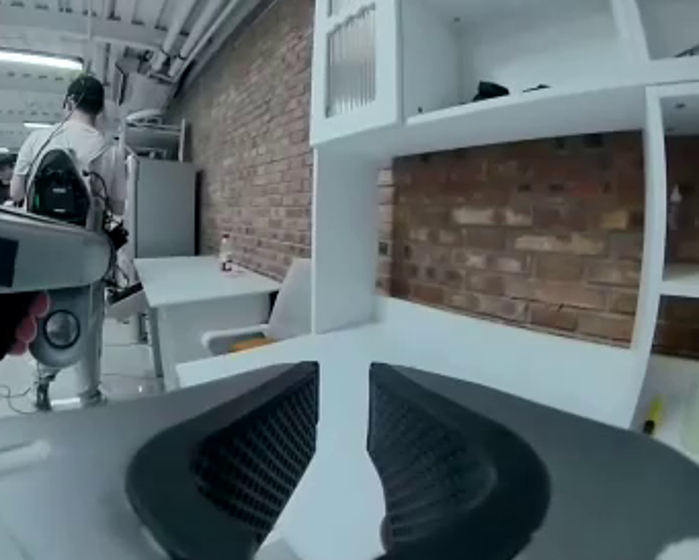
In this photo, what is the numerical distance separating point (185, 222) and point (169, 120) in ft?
7.589

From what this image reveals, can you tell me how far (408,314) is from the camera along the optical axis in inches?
34.93

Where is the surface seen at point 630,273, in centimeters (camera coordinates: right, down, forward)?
(58.8, 1.4, 53.4)

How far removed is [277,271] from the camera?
5.148 ft

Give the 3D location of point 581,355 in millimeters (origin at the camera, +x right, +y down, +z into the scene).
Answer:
(468, 173, 564)

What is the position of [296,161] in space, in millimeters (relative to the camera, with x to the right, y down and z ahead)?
(-250, -545, 1358)

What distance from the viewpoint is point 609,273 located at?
0.566 meters

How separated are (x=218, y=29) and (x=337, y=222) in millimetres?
2409

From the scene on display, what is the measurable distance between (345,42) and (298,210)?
0.833 m

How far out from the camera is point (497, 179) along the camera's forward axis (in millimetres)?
718

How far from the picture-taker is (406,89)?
0.534 m

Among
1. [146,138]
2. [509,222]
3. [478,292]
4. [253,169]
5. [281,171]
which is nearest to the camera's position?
[509,222]

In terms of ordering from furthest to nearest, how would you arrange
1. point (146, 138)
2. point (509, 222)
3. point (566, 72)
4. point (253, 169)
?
1. point (146, 138)
2. point (253, 169)
3. point (509, 222)
4. point (566, 72)

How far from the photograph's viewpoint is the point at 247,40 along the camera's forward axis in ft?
5.578

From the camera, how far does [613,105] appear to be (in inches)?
13.25

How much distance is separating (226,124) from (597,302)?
2.304m

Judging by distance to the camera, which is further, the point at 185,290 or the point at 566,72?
the point at 185,290

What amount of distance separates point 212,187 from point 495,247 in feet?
7.080

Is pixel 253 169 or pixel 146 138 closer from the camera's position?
pixel 253 169

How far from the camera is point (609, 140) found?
0.509 meters

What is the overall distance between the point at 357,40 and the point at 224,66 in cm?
207.5

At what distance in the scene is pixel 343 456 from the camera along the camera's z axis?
413 millimetres
